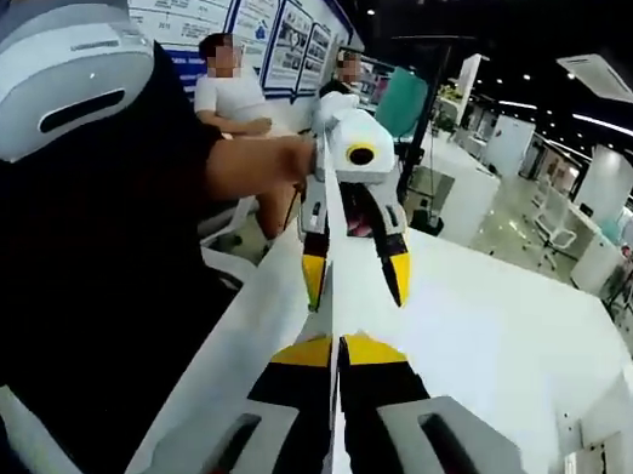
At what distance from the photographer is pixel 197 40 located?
1.146 metres

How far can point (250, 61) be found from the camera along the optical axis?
1.839 metres

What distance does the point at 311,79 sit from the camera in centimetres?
339.4

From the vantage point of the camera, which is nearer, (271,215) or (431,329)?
(431,329)

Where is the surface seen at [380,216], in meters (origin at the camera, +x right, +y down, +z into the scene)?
(0.062, -0.020, 0.243)

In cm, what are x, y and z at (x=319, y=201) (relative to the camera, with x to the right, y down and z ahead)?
(0.3, -3.4, 24.3)

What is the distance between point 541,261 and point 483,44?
328.7 cm

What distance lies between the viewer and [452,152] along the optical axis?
6.932 ft

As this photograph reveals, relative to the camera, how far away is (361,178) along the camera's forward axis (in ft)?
0.791

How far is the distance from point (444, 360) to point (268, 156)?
381mm

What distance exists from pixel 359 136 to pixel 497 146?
284.0cm

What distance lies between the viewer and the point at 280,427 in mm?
49

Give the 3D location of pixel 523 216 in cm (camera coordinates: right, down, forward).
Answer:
(364.3, -30.7, 341.7)

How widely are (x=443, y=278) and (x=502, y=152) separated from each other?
2.416 metres

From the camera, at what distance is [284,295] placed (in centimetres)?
36.5

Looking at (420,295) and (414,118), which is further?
(414,118)

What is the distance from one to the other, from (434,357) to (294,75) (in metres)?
3.422

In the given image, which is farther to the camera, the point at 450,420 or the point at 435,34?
the point at 435,34

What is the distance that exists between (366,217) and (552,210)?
3.468 metres

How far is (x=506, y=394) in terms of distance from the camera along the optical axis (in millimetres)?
251

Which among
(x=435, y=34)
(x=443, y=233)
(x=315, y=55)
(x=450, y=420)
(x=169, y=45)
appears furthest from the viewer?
(x=315, y=55)

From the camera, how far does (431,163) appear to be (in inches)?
69.54

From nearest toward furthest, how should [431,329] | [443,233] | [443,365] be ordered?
1. [443,365]
2. [431,329]
3. [443,233]
